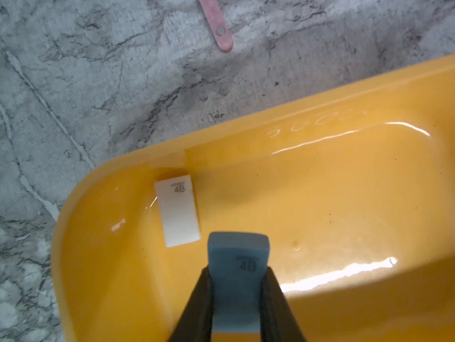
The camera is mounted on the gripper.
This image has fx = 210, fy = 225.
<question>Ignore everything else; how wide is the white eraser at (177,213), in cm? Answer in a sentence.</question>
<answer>That'd be about 2.5 centimeters.</answer>
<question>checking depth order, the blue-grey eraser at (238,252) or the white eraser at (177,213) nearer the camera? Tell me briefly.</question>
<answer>Going with the blue-grey eraser.</answer>
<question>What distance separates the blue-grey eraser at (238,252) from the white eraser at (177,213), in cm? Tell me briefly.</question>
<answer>Approximately 7.9 centimeters.</answer>
